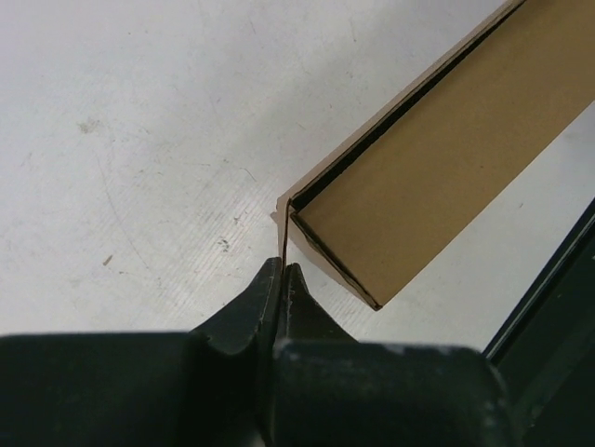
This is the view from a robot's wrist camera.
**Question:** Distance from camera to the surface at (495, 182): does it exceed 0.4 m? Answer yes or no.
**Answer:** no

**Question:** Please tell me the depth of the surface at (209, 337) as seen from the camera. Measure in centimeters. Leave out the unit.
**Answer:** 7.4

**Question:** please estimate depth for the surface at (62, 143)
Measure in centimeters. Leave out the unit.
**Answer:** 34.7

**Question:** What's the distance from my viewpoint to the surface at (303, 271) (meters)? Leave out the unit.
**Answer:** 0.354

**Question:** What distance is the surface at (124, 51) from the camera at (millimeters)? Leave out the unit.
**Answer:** 351

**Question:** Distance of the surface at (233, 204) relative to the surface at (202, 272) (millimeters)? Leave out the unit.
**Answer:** 72

